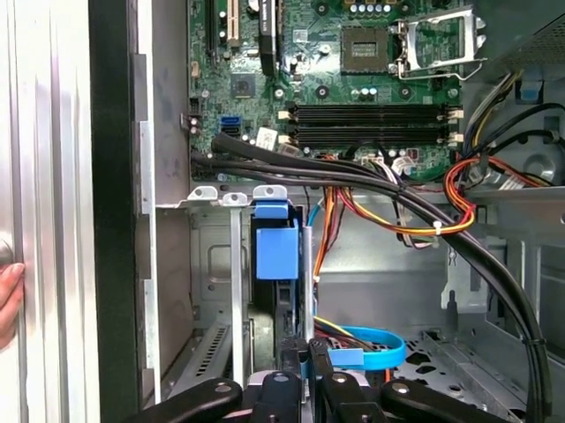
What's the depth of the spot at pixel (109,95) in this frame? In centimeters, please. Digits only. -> 16.0
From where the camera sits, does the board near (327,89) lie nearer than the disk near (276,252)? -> no
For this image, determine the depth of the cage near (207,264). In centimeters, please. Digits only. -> 33.4
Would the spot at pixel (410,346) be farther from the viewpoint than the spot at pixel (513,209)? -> yes
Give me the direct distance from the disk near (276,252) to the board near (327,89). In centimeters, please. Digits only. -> 19.3
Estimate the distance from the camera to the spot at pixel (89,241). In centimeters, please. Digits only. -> 33.7
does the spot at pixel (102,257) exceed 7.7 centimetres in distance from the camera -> yes
